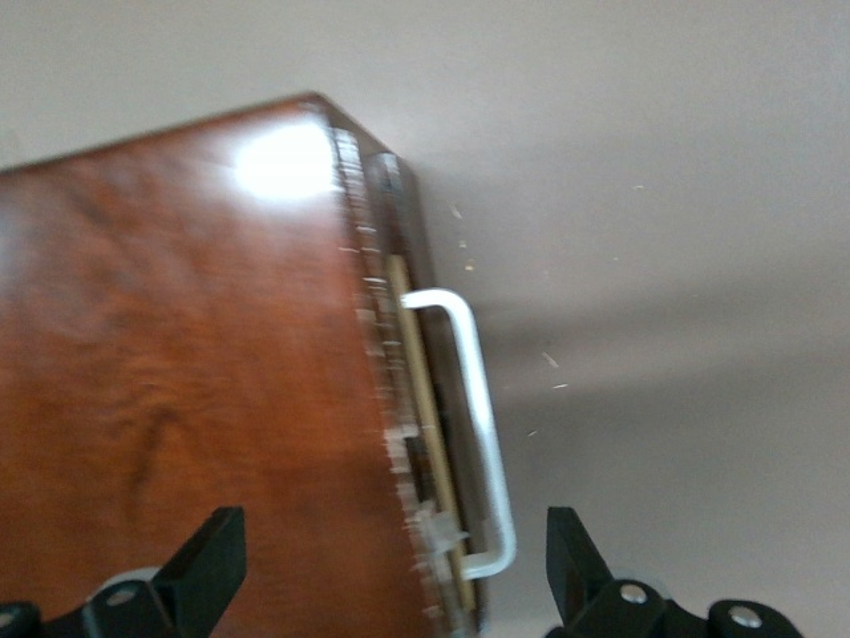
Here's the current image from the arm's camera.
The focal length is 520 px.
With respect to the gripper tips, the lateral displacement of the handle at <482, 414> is 3.9 cm to the right.
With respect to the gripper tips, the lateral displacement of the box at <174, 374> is 10.2 cm to the left.
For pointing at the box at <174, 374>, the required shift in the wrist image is up.
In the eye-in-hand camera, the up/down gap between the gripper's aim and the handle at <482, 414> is 0.5 cm up.
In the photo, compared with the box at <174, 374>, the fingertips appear lower.
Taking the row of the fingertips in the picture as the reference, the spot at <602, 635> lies below it.
